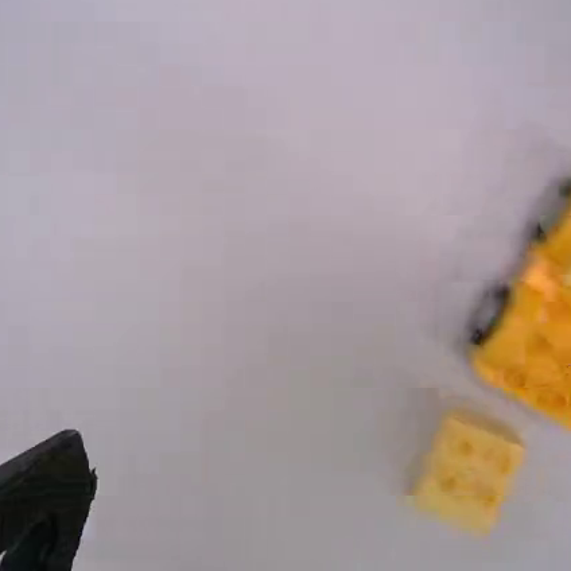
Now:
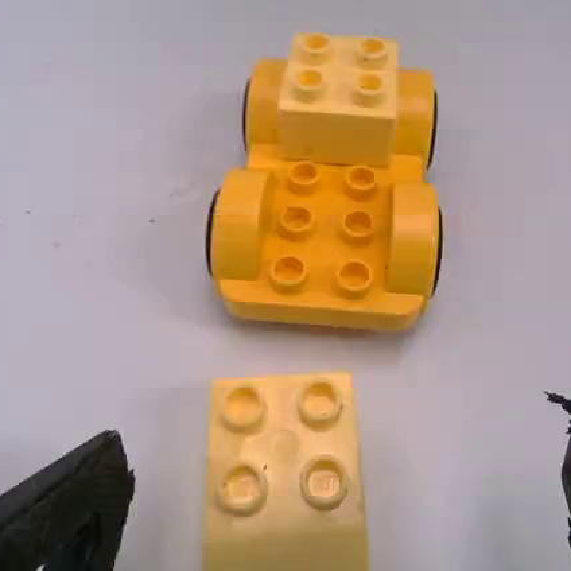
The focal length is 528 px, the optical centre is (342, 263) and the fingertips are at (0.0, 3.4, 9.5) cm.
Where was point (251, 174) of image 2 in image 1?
[526, 294]
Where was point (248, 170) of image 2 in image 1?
[525, 286]
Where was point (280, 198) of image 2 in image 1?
[536, 321]
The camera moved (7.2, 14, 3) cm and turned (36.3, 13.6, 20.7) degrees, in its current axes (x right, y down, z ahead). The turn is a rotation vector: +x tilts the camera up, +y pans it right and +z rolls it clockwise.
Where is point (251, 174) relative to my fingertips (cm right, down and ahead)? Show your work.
Match in image 1: (526, 294)
Lens distortion: small
Without the rotation = (526, 294) rotated by (-36.3, -13.6, -20.7) degrees = (486, 611)
Shift in y = 611 - 174 = 437 px
Pixels from centre = 611 - 263 = 348 px
Depth = (focal length * move down - pixels from centre * move ahead) / shift = (528 * 14 - 348 * 3) / 437 = (7392 - 1044) / 437 = 6348 / 437 = 14.5 cm
Right of the camera = (x - centre x) * depth / focal length = (251 - 342) * 14.5 / 528 = -2.5 cm
Down from the camera = (y - centre y) * depth / focal length = (174 - 263) * 14.5 / 528 = -2.4 cm
From the fingertips = (right, down, depth) - fingertips = (-2.5, -2.4, 14.5) - (0.0, 3.4, 9.5) = (-2.5, -5.8, 5.0) cm
Between the fingers? no
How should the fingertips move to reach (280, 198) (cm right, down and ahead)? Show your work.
Match in image 1: (536, 321)
Lens distortion: small
Without the rotation = (536, 321) rotated by (-36.3, -13.6, -20.7) degrees = (513, 640)
Shift in y = 640 - 198 = 442 px
Pixels from centre = 640 - 263 = 377 px
Depth = (focal length * move down - pixels from centre * move ahead) / shift = (528 * 14 - 377 * 3) / 442 = (7392 - 1131) / 442 = 6261 / 442 = 14.2 cm
Right of the camera = (x - centre x) * depth / focal length = (280 - 342) * 14.2 / 528 = -1.7 cm
Down from the camera = (y - centre y) * depth / focal length = (198 - 263) * 14.2 / 528 = -1.7 cm
From the fingertips = (right, down, depth) - fingertips = (-1.7, -1.7, 14.2) - (0.0, 3.4, 9.5) = (-1.7, -5.1, 4.7) cm
Between the fingers? no
